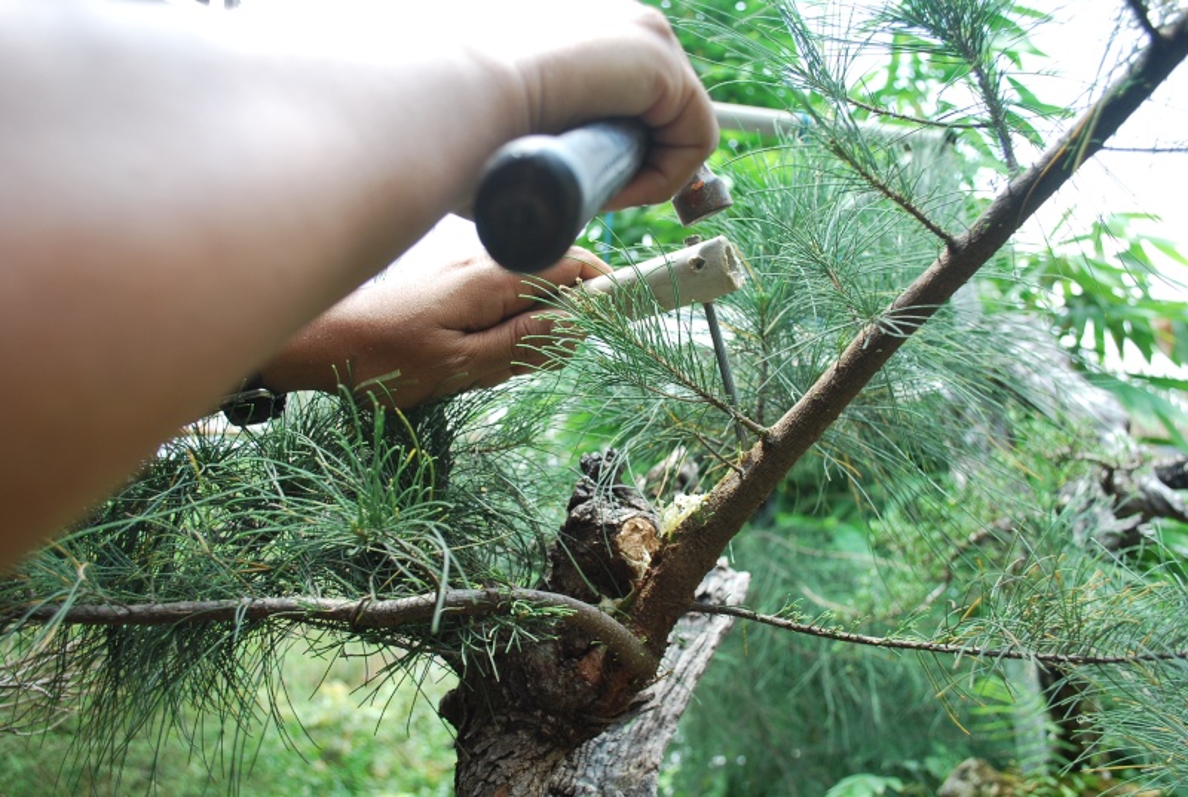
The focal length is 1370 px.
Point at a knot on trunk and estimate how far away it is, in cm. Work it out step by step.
Location: (603, 536)
Edge pixels: (591, 603), (617, 451)
Span in pixels = √((617 − 591)² + (603 − 451)²) = 154 px
Actual span ≈ 8.2 cm
Distance = focal length × actual span / span in pixels = 1370 × 8.2 / 154 = 72.9 cm
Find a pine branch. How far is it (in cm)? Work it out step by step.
Location: (371, 616)
Edge pixels: (11, 616), (657, 661)
Span in pixels = √((657 − 11)² + (661 − 616)²) = 648 px
Actual span ≈ 27.9 cm
Distance = focal length × actual span / span in pixels = 1370 × 27.9 / 648 = 59.0 cm
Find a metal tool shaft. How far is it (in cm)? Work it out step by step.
Location: (723, 367)
Edge pixels: (707, 302), (744, 447)
Span in pixels = √((744 − 707)² + (447 − 302)²) = 150 px
Actual span ≈ 7.6 cm
Distance = focal length × actual span / span in pixels = 1370 × 7.6 / 150 = 69.4 cm
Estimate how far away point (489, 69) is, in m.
0.427
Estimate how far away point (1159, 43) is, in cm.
53.7
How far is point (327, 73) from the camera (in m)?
0.401
